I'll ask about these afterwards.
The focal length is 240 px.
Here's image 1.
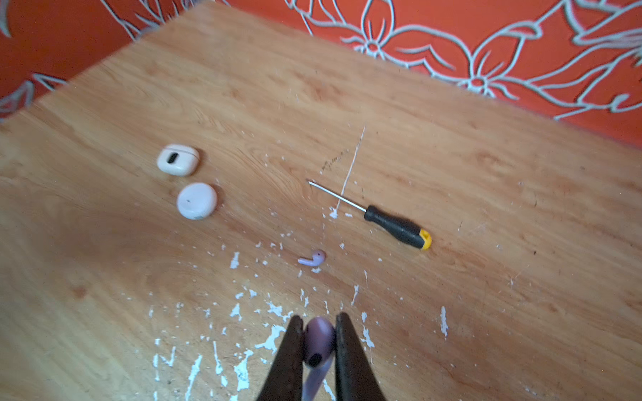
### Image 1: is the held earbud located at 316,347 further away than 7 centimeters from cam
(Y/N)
Y.

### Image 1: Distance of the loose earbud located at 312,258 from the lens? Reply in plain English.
It's roughly 30.7 centimeters from the lens.

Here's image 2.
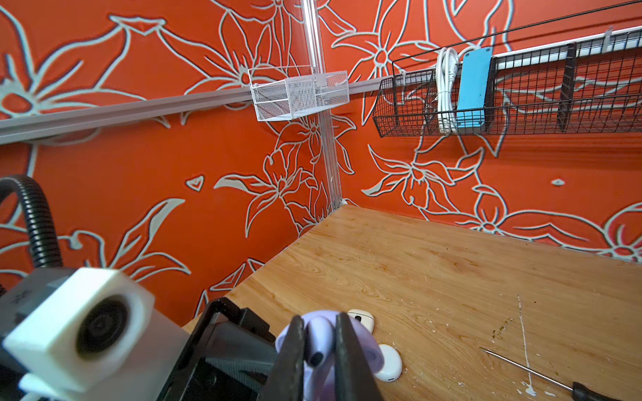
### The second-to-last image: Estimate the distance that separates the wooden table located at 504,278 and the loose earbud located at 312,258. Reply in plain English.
About 24.2 centimeters, straight-line.

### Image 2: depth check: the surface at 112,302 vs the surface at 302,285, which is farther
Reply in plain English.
Farther: the surface at 302,285

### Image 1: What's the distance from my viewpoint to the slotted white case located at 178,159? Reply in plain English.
Roughly 34.4 centimeters from the viewpoint.

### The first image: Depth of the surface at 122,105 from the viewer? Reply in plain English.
42.3 centimeters.

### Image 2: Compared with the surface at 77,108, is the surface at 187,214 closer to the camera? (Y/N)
N.

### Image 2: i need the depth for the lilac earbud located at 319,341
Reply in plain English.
Somewhere near 9.0 centimeters.

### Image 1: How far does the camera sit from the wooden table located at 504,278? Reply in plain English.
It's 30.4 centimeters away.

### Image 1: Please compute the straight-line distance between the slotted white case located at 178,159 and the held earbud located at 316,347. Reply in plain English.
approx 34.5 centimeters

